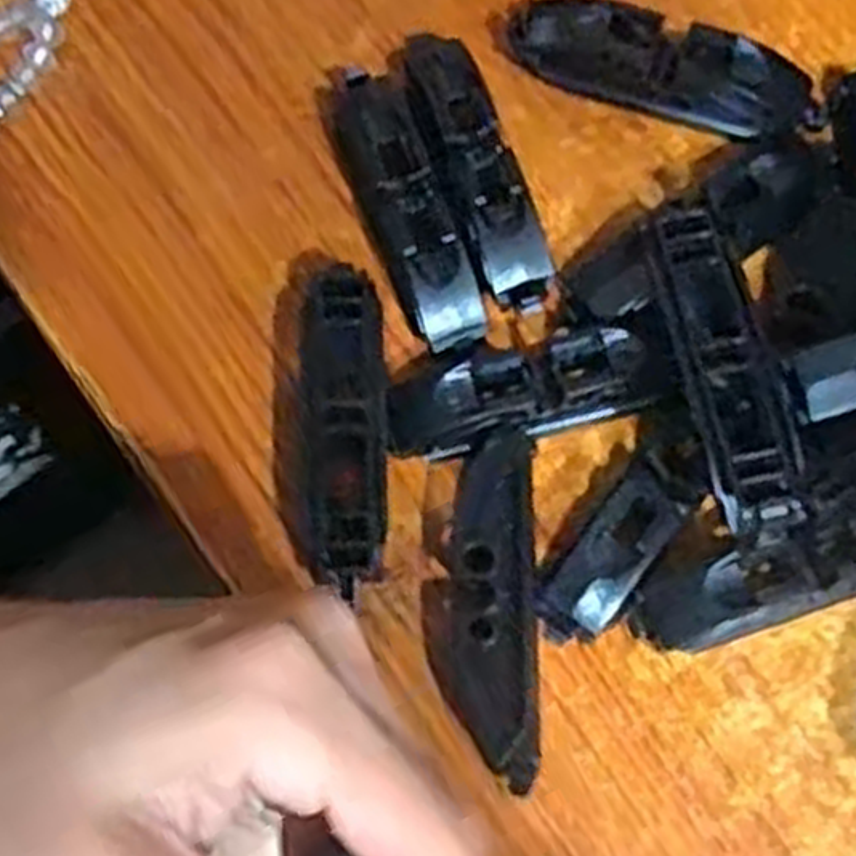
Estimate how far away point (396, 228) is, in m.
0.298
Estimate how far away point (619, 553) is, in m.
0.275
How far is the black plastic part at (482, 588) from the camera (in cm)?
27.8
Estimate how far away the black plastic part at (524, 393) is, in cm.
29.2
